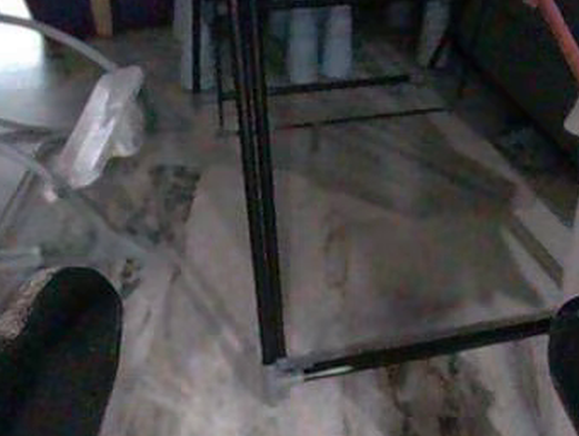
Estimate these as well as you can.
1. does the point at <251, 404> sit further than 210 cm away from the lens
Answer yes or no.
no
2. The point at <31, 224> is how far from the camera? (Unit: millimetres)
roughly 1168 mm
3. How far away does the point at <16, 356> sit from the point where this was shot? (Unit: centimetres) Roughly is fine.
roughly 7 cm
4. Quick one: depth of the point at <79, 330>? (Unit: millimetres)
roughly 83 mm
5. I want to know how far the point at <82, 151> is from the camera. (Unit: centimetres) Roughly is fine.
roughly 106 cm
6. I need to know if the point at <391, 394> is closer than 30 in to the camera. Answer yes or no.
no
